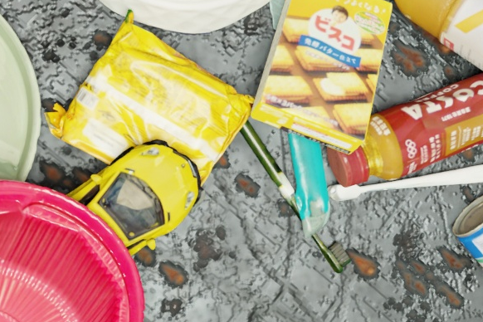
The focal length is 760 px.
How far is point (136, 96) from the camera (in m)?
0.564
